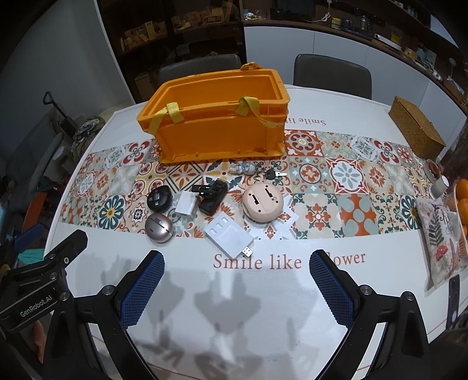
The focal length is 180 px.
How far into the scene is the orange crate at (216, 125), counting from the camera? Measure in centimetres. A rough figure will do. 31
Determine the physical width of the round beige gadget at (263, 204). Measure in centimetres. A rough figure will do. 7
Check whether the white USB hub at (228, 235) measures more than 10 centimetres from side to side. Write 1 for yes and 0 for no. 0
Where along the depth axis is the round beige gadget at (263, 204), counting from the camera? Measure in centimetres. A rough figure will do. 29
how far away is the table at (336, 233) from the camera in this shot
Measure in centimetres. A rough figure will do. 29
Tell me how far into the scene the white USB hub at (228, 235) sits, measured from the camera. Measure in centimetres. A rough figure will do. 29
